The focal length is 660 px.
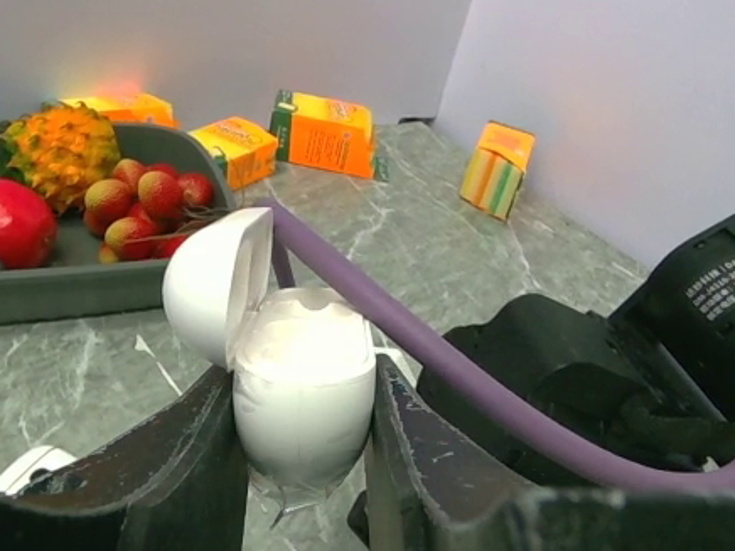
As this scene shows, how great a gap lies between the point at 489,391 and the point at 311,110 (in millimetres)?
729

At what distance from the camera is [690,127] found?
0.798 meters

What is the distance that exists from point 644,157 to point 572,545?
89.9 cm

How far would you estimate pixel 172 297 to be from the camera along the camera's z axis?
10.4cm

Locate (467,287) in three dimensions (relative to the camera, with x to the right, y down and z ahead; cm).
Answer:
(10.6, 1.3, 70.8)

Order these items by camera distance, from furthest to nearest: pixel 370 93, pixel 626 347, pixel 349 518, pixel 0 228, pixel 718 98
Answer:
pixel 370 93 > pixel 718 98 > pixel 0 228 > pixel 349 518 > pixel 626 347

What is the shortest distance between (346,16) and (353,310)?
82.5 centimetres

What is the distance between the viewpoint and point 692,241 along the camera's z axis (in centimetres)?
26.4

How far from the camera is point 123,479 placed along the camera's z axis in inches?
2.96

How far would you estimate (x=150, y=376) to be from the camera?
0.506 meters

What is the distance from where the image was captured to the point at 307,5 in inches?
32.86

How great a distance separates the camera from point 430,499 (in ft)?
0.229

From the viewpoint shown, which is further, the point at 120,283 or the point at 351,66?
the point at 351,66

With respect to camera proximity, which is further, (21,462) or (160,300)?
(160,300)

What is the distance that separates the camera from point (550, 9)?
89.5 cm

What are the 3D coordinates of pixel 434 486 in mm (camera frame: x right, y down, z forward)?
(8, 24, 75)

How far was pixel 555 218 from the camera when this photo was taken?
2.910 feet

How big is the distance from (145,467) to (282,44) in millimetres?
835

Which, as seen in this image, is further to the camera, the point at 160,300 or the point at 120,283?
the point at 160,300

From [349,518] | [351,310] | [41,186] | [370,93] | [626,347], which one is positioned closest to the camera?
[351,310]

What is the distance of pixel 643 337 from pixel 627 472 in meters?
0.147

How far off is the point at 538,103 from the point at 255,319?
90.2 cm

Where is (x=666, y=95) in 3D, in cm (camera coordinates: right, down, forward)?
(36.0, -21.7, 80.9)
